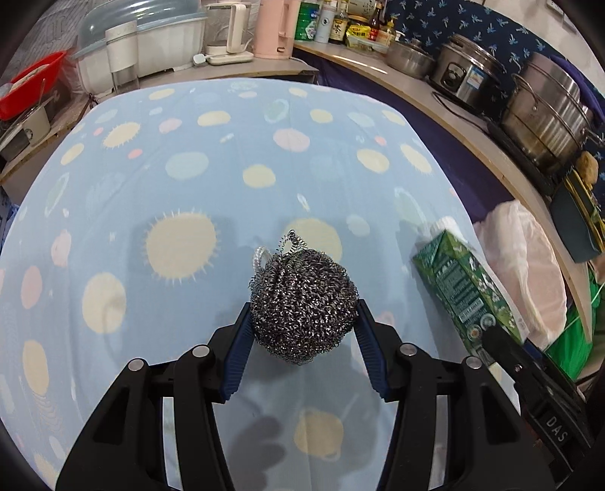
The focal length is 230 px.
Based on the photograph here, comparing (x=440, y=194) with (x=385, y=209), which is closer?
(x=385, y=209)

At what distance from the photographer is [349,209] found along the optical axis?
0.223 meters

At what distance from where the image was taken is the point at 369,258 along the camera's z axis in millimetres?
197

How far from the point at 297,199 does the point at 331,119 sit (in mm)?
177

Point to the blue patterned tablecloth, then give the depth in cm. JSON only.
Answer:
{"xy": [188, 181], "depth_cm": 20.3}

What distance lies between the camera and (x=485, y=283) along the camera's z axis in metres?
0.133

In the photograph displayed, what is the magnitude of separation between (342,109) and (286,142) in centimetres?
15.4

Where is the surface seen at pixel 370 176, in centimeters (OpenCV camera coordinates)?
(8.0, -8.1, 25.9)

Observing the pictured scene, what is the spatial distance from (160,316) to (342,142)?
28.3 centimetres

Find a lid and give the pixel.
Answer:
(157, 11)

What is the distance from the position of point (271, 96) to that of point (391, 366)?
0.386 m

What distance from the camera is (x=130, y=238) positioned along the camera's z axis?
0.524 feet

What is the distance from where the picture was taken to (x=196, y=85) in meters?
0.328

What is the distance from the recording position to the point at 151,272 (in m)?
0.151

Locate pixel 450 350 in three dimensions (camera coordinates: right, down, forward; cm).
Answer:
(13.4, 9.6, 16.5)

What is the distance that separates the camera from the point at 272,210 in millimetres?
203

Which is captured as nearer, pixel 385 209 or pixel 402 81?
pixel 385 209

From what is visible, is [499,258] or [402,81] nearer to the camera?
[499,258]

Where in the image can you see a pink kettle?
[273,30]

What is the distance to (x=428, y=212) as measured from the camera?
9.93 inches

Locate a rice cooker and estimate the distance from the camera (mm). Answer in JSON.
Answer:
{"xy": [467, 81], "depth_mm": 471}

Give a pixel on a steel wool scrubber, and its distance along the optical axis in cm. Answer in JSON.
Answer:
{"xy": [302, 302], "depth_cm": 9.6}
